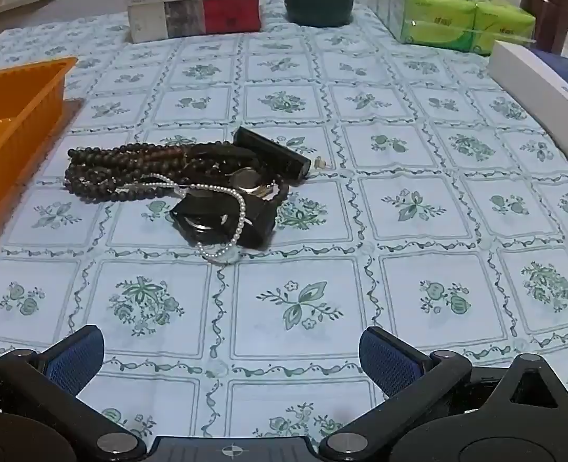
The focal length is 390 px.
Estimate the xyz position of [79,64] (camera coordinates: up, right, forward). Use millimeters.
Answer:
(258, -304, 501)

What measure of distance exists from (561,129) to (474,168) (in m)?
0.17

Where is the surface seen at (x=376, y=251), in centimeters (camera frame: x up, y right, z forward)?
(-1.4, 6.5, 27.0)

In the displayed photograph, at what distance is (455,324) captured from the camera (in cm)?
23.0

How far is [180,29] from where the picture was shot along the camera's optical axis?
1.842 ft

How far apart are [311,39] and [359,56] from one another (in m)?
0.09

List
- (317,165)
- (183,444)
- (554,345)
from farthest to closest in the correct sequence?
1. (317,165)
2. (554,345)
3. (183,444)

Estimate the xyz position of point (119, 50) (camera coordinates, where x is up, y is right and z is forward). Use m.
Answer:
(0.292, -0.254, 0.539)

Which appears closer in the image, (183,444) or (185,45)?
(183,444)

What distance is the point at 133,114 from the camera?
1.287 feet

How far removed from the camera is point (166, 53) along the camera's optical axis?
51.4cm

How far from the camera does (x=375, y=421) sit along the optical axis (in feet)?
0.21

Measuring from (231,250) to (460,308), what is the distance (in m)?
0.16

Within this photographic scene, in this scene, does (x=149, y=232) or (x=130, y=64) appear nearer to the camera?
(x=149, y=232)

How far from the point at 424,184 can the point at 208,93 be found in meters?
0.26

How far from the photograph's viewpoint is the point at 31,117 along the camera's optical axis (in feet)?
1.02

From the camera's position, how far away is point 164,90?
0.43 metres

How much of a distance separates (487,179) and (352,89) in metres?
0.19

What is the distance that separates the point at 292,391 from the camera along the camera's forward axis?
20.4 centimetres

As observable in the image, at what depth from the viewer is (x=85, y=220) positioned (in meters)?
0.28

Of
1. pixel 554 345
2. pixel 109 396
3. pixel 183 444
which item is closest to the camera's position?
pixel 183 444

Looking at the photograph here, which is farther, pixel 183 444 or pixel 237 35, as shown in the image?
pixel 237 35

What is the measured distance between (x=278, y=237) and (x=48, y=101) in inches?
11.15
